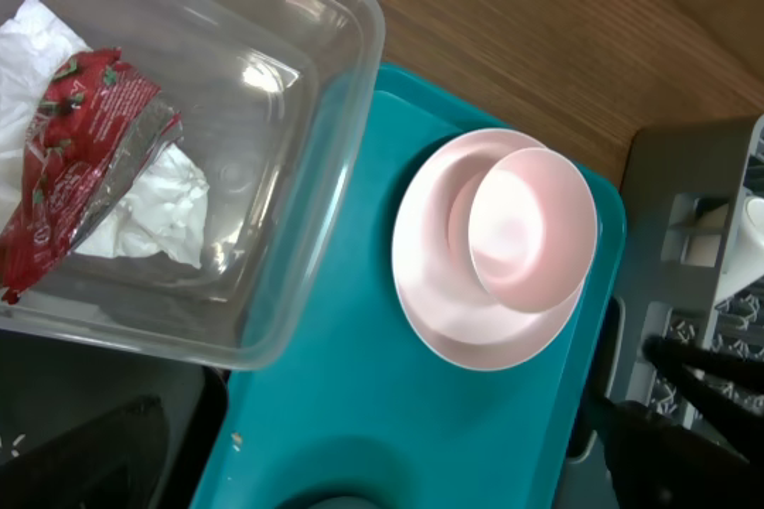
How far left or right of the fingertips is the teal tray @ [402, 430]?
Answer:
1.0 centimeters right.
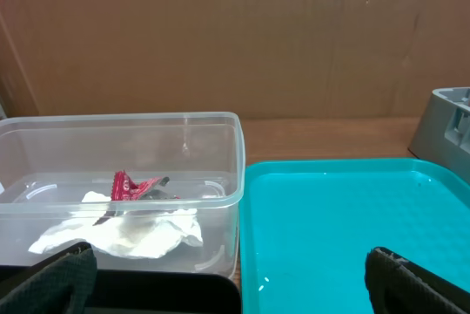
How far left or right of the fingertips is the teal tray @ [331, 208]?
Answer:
12.5 centimeters right.
